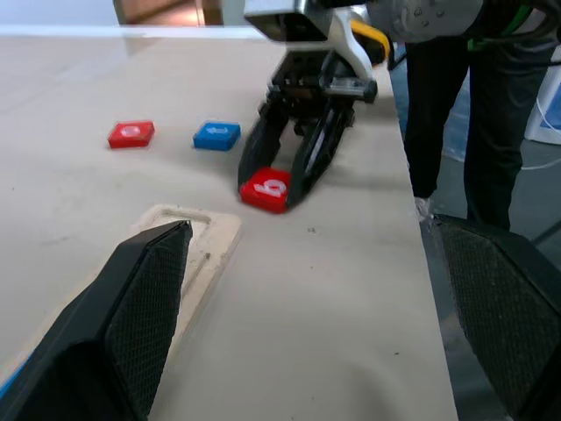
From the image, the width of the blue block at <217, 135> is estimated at 3.6 cm.
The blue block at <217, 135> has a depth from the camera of 27.8 cm.
